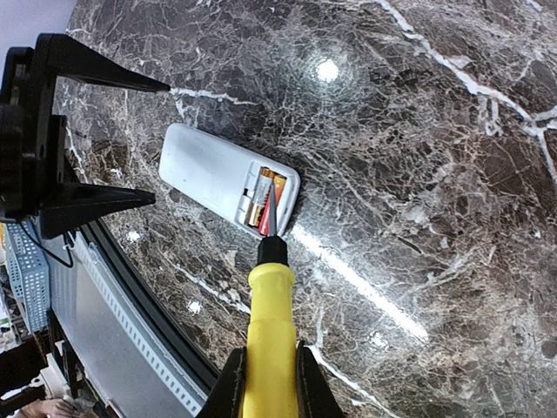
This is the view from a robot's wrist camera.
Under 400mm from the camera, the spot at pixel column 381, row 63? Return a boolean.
True
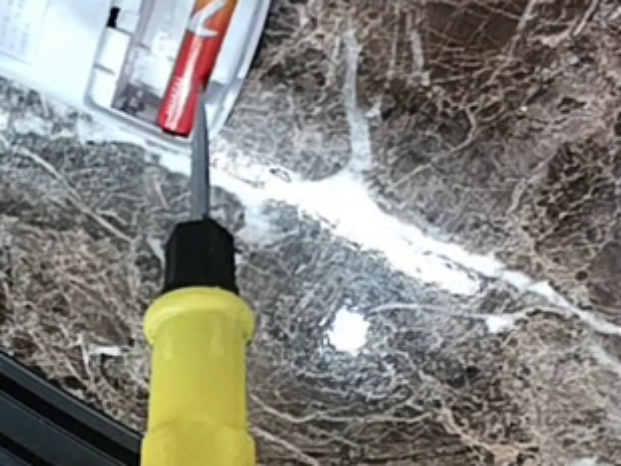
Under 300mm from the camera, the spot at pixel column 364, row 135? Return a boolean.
True
